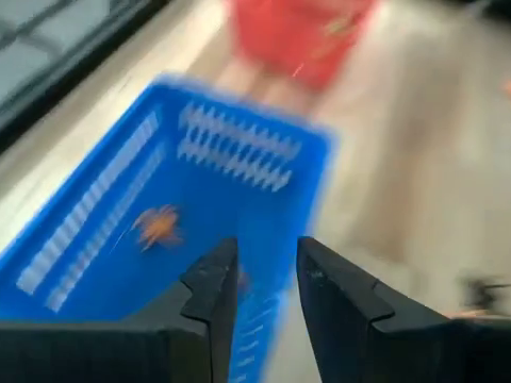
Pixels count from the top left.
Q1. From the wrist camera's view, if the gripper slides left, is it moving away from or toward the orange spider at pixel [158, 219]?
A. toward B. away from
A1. A.

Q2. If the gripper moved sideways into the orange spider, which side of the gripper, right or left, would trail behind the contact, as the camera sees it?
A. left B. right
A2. B.

